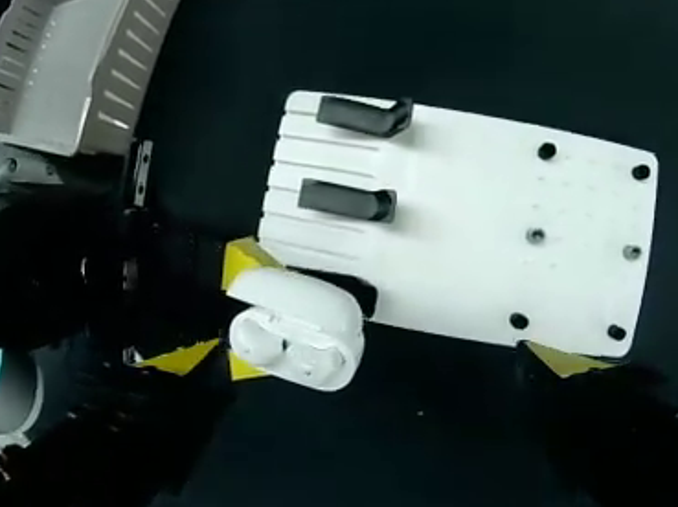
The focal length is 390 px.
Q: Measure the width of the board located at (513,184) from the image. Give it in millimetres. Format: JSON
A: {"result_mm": 159}
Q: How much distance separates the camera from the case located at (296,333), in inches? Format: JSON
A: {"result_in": 5.1}
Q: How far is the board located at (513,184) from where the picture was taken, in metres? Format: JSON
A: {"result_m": 0.262}
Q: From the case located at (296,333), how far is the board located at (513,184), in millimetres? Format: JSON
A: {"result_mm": 193}
